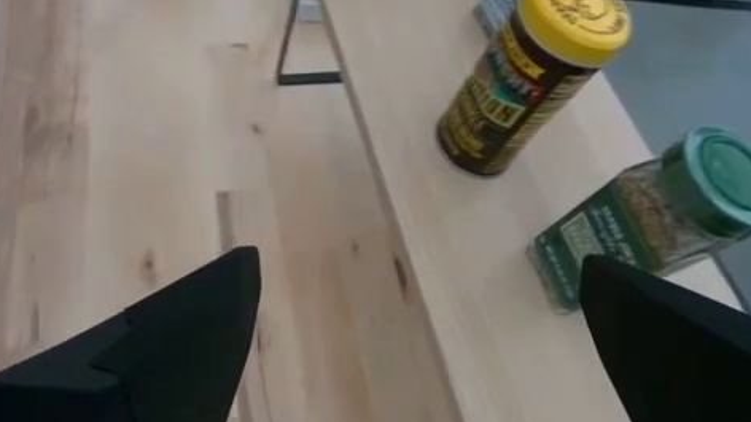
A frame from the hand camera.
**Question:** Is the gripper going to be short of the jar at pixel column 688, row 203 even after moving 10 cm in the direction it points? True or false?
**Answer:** false

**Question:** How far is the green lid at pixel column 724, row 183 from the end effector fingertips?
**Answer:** 141 mm

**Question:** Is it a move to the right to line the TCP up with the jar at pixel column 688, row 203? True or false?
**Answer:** true

